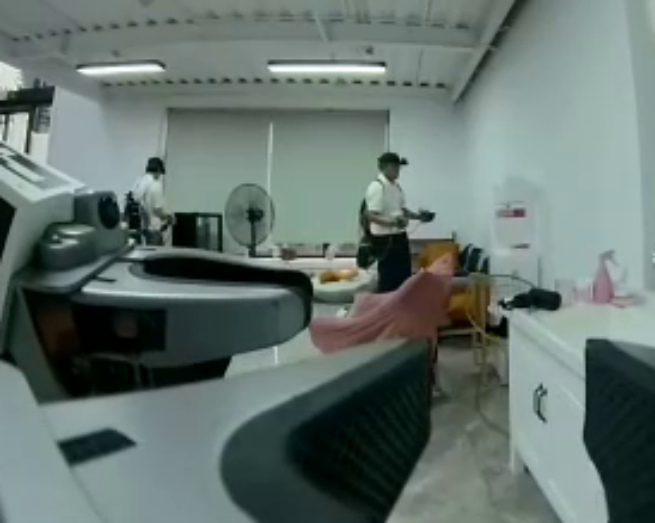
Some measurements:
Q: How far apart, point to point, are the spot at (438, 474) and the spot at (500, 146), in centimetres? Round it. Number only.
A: 249
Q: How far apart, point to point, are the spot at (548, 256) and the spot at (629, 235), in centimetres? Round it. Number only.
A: 87
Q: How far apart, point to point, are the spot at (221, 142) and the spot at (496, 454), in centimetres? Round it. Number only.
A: 518
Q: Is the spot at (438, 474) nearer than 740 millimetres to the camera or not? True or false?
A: false
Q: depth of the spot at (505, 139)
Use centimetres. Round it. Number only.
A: 260
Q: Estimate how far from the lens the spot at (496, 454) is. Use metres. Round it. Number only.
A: 1.56
